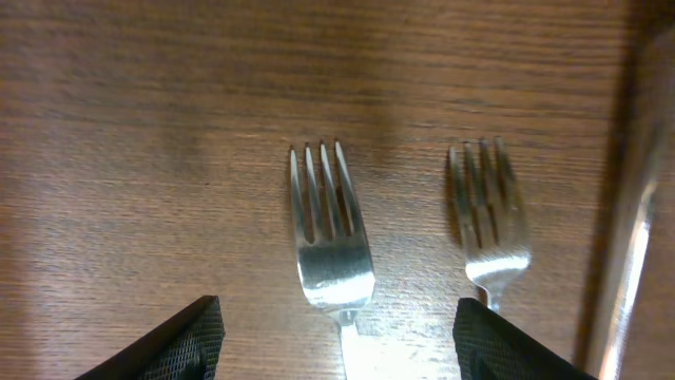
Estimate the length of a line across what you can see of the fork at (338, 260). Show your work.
Actual span ≈ 2.5 cm
Edge pixels: (299, 268), (370, 255)
Span in the image = √((370 - 299)² + (268 - 255)²) = 72 px
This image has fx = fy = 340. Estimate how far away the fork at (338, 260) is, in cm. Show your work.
Distance from the camera = focal length · actual span / span in the image = 340 · 2.5 / 72 = 11.8 cm
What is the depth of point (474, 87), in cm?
12.3
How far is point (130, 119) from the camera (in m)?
0.122
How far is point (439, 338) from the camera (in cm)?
15.0
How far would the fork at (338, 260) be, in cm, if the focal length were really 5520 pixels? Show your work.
Distance from the camera = focal length · actual span / span in the image = 5520 · 2.5 / 72 = 191.7 cm
